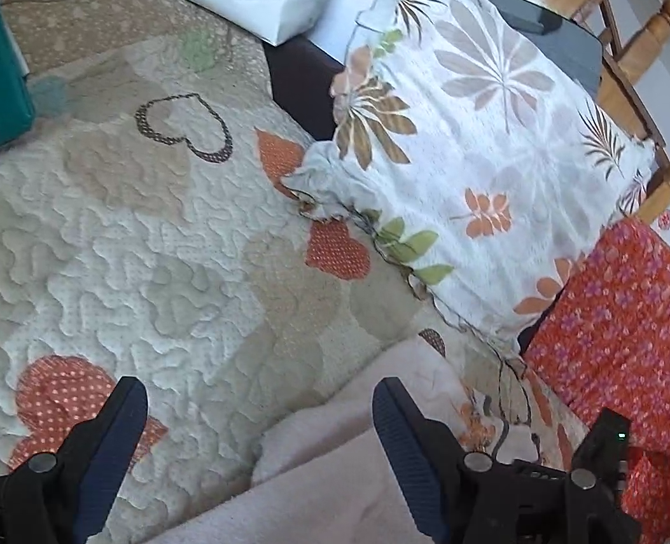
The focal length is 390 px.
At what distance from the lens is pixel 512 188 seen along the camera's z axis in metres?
0.448

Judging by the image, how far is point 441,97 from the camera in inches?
17.22

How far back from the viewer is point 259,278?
0.314 m

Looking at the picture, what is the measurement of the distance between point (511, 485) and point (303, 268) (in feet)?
1.010

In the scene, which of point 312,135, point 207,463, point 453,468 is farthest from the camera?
point 312,135

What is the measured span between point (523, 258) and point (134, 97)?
490 mm

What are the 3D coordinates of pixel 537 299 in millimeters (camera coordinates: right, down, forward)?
(287, 37, 496)

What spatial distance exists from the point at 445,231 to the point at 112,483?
0.439 m

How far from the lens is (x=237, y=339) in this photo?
26.5 cm

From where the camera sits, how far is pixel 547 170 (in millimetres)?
437

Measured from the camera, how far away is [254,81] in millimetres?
532

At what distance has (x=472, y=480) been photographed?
0.233ft

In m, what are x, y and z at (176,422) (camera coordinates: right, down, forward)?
(-0.089, 0.088, 0.200)

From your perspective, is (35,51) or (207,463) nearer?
(207,463)

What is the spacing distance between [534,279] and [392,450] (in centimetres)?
45.6

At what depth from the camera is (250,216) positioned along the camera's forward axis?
1.148ft

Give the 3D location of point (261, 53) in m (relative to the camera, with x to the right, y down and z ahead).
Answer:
(-0.098, -0.335, 0.523)

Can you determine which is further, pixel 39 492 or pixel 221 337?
pixel 221 337

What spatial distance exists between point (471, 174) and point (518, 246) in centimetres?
11.0

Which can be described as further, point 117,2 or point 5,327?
point 117,2

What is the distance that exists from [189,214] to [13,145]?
0.510ft

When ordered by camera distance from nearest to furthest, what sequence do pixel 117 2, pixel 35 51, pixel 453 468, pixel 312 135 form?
1. pixel 453 468
2. pixel 35 51
3. pixel 117 2
4. pixel 312 135

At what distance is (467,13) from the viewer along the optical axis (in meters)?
0.411
